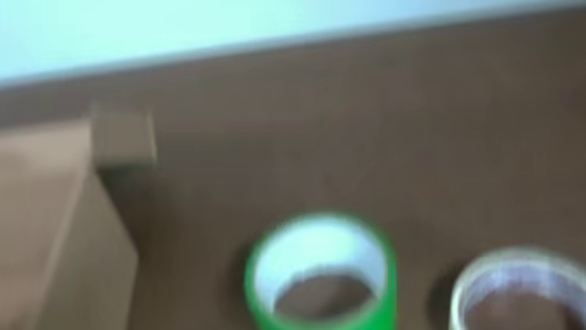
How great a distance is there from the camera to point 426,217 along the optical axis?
41.7 cm

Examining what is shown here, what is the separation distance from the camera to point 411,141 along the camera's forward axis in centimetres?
47.9

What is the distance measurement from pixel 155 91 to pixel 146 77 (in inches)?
1.22

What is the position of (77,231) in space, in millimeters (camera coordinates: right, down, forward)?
(-125, 39, 328)

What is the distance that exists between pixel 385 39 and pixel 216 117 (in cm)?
20.0

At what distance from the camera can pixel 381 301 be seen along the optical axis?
0.32 metres

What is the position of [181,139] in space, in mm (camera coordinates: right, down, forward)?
(-102, -23, 522)

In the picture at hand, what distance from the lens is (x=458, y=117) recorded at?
19.42 inches

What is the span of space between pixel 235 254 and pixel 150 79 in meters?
0.27

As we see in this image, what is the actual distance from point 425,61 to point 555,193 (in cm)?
19.8

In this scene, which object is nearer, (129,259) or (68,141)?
(68,141)

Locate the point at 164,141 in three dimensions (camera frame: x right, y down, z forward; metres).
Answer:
(-0.118, -0.021, 0.523)

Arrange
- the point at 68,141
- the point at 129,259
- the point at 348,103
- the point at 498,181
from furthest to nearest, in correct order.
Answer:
the point at 348,103, the point at 498,181, the point at 129,259, the point at 68,141

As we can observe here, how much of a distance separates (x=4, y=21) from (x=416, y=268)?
0.51 metres

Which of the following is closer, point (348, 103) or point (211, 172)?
point (211, 172)

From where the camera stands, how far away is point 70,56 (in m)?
0.65

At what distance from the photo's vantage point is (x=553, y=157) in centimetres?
44.4

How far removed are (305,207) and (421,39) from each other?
0.25 m

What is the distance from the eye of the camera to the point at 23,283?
42.5 cm

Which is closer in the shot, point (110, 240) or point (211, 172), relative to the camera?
point (110, 240)

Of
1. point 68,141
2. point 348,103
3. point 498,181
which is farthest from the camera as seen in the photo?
point 348,103

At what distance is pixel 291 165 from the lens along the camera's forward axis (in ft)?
1.56

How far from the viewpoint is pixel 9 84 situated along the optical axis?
632 millimetres
